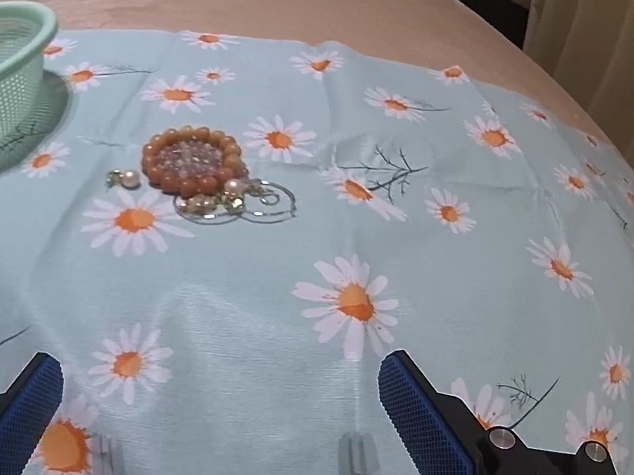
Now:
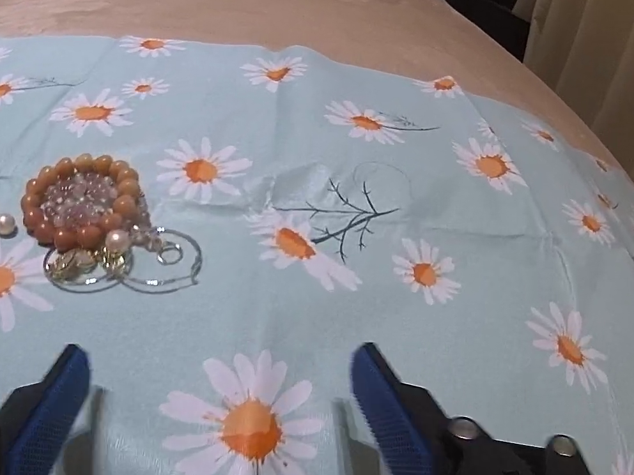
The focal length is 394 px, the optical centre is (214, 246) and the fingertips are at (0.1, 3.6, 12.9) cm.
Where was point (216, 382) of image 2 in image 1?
[327, 274]
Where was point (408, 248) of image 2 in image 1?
[436, 195]
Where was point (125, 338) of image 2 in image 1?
[257, 251]
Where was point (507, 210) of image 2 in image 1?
[507, 170]
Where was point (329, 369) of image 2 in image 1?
[395, 269]
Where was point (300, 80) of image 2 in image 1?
[340, 70]
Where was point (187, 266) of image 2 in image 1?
[286, 204]
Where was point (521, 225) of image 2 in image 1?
[518, 180]
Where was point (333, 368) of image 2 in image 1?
[398, 268]
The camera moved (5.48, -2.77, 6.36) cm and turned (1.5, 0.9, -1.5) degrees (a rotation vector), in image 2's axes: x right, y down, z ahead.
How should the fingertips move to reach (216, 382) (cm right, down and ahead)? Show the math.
Same point in image 1: (327, 274)
Lens distortion: small
With the camera's turn undone = (327, 274) rotated by (-1.5, -0.9, 1.5) degrees = (320, 287)
Disparity in x = 320 - 216 = 104 px
Pixels from centre = 320 - 214 = 106 px
Depth = (focal length * move right - pixels from centre * move ahead) / disparity = (394 * 5.48 - 106 * 6.36) / 104 = (2159.12 - 674.16) / 104 = 1484.96 / 104 = 14.3 cm
Right of the camera: about 0.1 cm
Down from the camera: about 5.1 cm
Offset = (right, down, depth) - fingertips = (0.1, 5.1, 14.3) - (0.1, 3.6, 12.9) = (0.0, 1.5, 1.4) cm
Would the fingertips close on that exact spot? maybe
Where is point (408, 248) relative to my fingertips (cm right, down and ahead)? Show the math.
Same point in image 1: (436, 195)
Lens distortion: too large to triangulate
Depth: about 19.3 cm
Right of the camera: about 10.4 cm
Down from the camera: about 0.1 cm
Offset = (right, down, depth) - fingertips = (10.4, 0.1, 19.3) - (0.1, 3.6, 12.9) = (10.3, -3.5, 6.4) cm
Would the fingertips close on that exact spot? no
